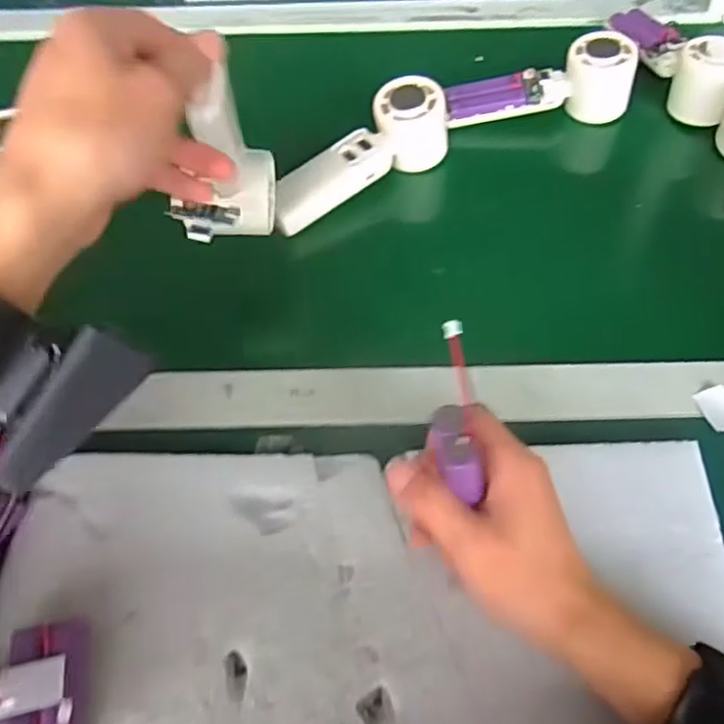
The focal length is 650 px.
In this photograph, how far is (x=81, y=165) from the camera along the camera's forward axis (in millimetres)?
235

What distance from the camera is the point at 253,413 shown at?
0.429 metres

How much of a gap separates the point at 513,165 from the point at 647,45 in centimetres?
16.3

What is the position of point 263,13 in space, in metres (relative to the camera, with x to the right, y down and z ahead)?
(-0.102, -0.365, 0.677)

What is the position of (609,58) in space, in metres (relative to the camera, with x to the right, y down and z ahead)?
(0.204, -0.250, 0.510)

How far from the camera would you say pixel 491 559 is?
29.3 centimetres

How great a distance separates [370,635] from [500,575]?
9.1cm

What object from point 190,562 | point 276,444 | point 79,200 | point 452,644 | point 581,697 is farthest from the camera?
point 276,444

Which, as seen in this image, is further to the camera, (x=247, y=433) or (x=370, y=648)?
(x=247, y=433)

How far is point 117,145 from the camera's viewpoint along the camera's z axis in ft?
0.794

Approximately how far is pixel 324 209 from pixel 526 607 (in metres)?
0.336

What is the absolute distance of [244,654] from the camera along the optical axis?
349 mm

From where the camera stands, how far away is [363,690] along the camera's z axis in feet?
1.089

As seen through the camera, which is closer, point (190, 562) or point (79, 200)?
point (79, 200)

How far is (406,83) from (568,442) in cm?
31.2

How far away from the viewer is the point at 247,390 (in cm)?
43.7

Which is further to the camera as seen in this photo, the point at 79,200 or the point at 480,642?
the point at 480,642

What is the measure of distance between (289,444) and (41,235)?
0.214 metres

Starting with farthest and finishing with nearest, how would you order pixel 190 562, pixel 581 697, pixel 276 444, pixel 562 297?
pixel 562 297
pixel 276 444
pixel 190 562
pixel 581 697

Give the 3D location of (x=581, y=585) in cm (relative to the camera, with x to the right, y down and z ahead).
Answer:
(10.3, 10.4, 29.7)

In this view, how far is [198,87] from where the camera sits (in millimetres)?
299

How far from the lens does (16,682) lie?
1.082 ft

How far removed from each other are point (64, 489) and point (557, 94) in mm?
480
